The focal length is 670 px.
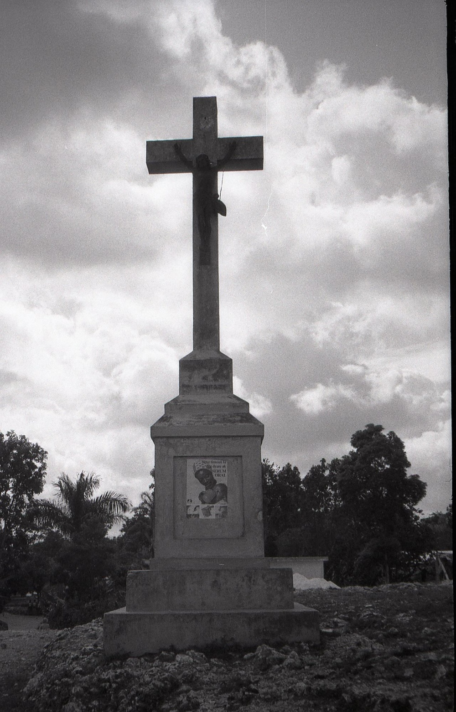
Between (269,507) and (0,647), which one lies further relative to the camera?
(269,507)

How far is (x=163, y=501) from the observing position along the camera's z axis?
7875mm

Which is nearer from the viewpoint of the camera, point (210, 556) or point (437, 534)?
point (210, 556)

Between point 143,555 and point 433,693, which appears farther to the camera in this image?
point 143,555

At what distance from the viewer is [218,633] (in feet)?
22.6

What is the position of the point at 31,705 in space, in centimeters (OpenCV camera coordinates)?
(-187, 333, 634)

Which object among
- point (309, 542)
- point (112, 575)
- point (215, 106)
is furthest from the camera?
point (309, 542)

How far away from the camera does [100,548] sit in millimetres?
19047

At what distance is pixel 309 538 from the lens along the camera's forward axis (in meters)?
41.0

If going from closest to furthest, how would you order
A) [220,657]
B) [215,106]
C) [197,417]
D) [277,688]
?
1. [277,688]
2. [220,657]
3. [197,417]
4. [215,106]

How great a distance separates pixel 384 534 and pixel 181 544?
933 inches

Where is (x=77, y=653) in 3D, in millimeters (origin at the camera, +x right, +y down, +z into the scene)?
(-1589, 3143, 7023)

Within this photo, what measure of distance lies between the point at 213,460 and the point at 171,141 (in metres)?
4.64

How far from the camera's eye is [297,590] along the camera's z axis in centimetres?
1302

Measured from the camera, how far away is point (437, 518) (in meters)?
25.2

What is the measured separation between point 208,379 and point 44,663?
382 centimetres

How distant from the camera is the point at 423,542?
29484 millimetres

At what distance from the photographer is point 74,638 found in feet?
26.8

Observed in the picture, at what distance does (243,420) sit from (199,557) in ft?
5.47

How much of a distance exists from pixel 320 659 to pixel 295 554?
3612 centimetres

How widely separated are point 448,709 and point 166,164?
7.59m

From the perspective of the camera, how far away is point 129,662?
21.2 feet

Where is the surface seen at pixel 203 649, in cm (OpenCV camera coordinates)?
(-25, 298, 677)
